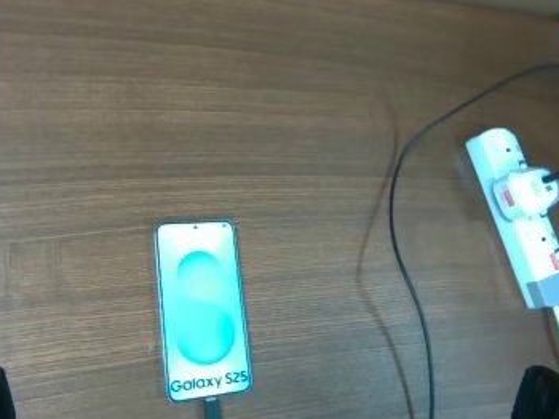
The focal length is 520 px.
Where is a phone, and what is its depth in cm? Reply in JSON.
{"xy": [208, 362], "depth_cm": 42.5}
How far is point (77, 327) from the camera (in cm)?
40.4
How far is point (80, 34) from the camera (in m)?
0.471
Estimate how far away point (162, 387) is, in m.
0.414
